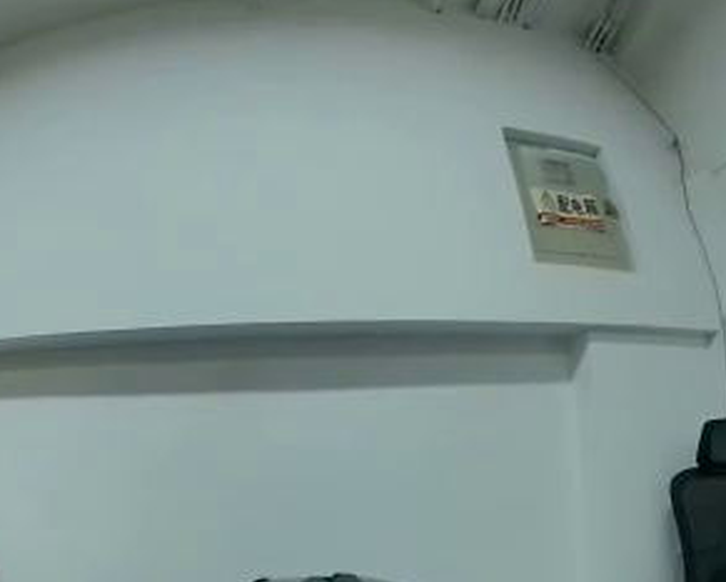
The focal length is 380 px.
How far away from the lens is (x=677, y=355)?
1.15m

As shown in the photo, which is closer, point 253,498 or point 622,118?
point 253,498

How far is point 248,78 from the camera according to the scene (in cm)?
128.9

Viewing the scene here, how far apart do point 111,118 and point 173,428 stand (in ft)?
3.54

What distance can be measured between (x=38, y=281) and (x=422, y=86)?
1404 mm

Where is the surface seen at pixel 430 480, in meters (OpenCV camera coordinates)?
(0.200, 0.525, 0.966)

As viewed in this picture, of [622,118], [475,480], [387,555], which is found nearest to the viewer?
[387,555]

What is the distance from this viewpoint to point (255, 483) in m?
0.90

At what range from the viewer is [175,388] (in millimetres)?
975

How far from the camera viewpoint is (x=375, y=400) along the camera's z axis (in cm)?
104.0

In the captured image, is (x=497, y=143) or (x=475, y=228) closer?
(x=475, y=228)

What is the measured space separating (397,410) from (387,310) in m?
0.29

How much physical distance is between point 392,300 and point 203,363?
0.56 m

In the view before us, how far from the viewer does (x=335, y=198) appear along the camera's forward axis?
1.11 m

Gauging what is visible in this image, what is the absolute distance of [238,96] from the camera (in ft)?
4.09

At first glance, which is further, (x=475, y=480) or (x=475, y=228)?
(x=475, y=228)

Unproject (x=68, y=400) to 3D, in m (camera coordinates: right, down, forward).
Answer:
(-0.884, 0.278, 0.912)

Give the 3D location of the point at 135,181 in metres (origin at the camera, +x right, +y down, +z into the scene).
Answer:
(-0.672, -0.365, 1.067)

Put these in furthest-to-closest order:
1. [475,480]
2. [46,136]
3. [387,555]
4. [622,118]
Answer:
[622,118] → [46,136] → [475,480] → [387,555]

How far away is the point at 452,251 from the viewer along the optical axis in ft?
3.58

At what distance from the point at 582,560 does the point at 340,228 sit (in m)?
1.26

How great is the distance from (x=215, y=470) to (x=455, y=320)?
77.7 cm

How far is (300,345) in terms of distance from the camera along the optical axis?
3.529 feet
